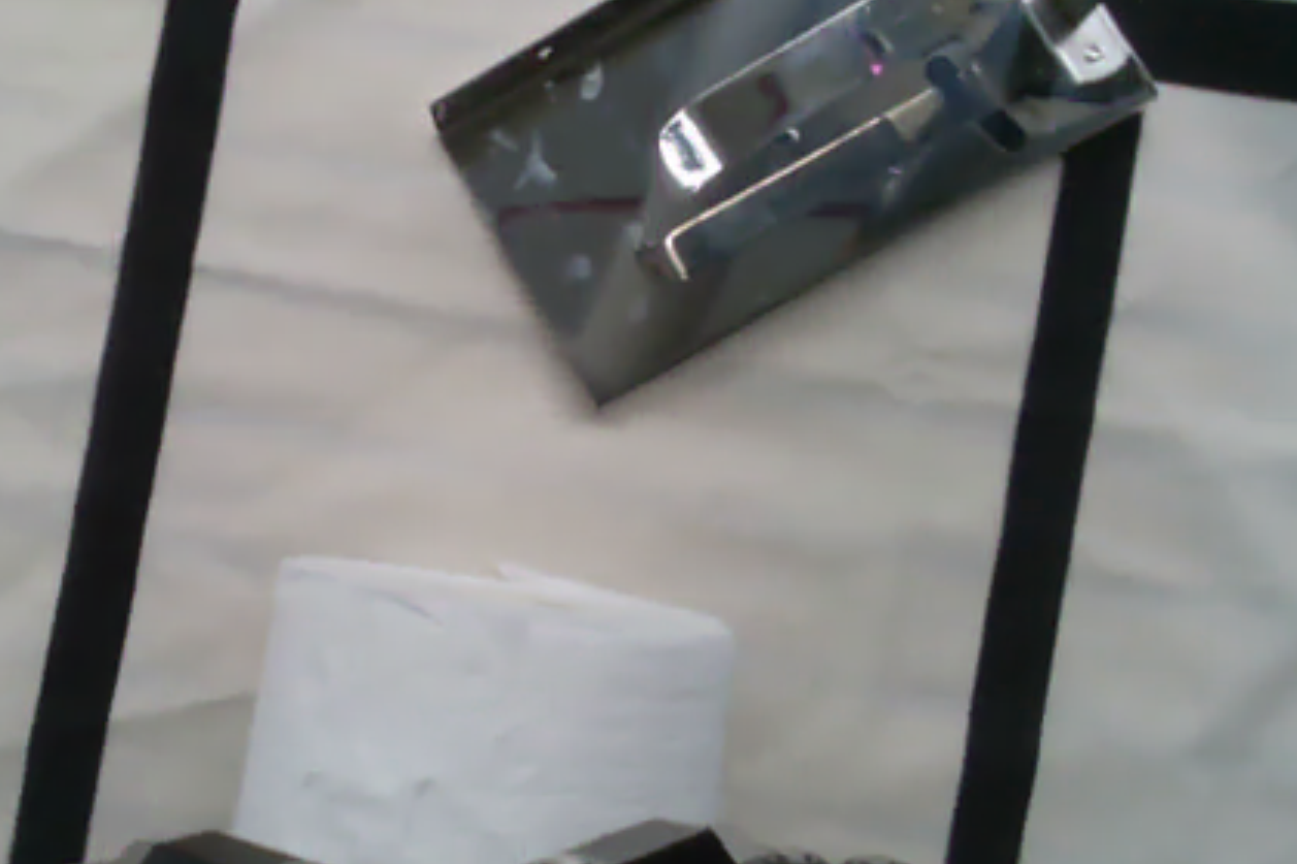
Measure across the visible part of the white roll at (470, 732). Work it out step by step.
True span ≈ 11.0 cm
Endpoints: (254, 719), (721, 748)
Apparent span = sqrt((721 - 254)^2 + (748 - 719)^2) = 468 px
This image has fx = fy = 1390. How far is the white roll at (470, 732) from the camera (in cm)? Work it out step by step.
Distance from the camera = focal length * true span / apparent span = 1390 * 11.0 / 468 = 32.7 cm
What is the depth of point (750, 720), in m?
0.407
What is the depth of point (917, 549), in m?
0.408
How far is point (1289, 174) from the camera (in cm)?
40.7
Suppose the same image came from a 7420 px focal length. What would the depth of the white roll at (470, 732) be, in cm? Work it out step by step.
Distance from the camera = focal length * true span / apparent span = 7420 * 11.0 / 468 = 174.4 cm
